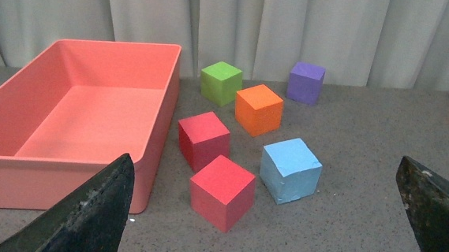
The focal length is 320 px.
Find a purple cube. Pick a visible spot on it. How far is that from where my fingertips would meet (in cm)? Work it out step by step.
Where the fingertips would meet: pixel (265, 165), depth ≈ 10.2 cm
Purple cube: pixel (307, 75), depth ≈ 62.6 cm
Forward = object depth - fingertip depth = 62.6 - 10.2 = 52.4 cm
Right of the fingertips ≈ 13.6 cm
Down from the fingertips ≈ -8.3 cm
Distance = sqrt(forward^2 + right^2 + down^2) = sqrt(52.4^2 + 13.6^2 + (-8.3)^2) = 54.8 cm
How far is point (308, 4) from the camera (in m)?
0.644
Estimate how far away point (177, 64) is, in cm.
56.8
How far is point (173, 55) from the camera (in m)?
0.622
